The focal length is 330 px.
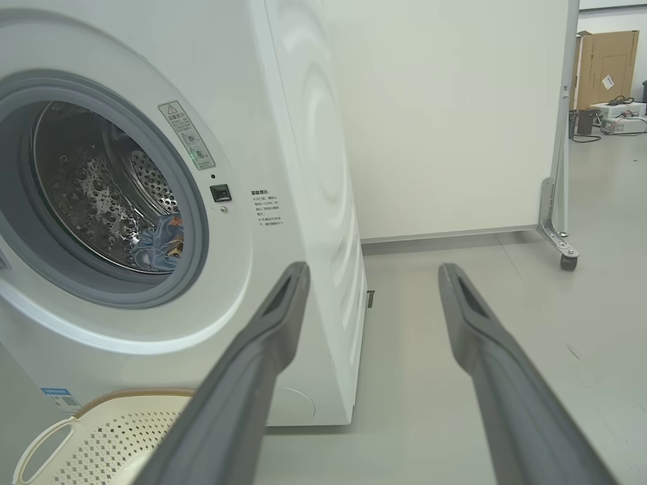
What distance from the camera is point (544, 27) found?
685 millimetres

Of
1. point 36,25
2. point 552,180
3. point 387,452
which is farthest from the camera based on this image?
point 552,180

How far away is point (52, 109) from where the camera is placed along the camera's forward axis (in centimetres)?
49.7

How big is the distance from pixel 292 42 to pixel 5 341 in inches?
25.35

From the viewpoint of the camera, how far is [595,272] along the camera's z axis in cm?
81.0

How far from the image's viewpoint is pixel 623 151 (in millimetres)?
1623

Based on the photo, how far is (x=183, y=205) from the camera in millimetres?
402

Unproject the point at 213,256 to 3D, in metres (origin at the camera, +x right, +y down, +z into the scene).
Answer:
(-0.138, 0.018, 0.439)

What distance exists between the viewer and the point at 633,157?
4.917 feet

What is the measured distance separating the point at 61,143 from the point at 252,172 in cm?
40.8

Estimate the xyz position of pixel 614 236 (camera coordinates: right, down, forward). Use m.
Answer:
(0.900, -0.018, 0.936)

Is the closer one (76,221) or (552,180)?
(76,221)

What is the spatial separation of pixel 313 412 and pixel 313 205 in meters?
0.346

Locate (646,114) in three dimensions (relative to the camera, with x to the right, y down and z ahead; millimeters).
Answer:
(2221, -886, 2025)

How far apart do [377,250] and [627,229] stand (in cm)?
80.3

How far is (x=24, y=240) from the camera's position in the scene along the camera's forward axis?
480 millimetres

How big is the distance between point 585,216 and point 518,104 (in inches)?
22.90

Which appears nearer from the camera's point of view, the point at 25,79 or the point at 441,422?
the point at 25,79

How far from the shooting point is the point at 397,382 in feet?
2.124

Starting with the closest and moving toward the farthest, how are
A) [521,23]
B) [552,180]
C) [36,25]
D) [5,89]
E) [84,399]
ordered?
[36,25], [5,89], [84,399], [521,23], [552,180]

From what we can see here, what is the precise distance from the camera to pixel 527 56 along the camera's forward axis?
0.722 meters

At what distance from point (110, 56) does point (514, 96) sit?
32.47 inches
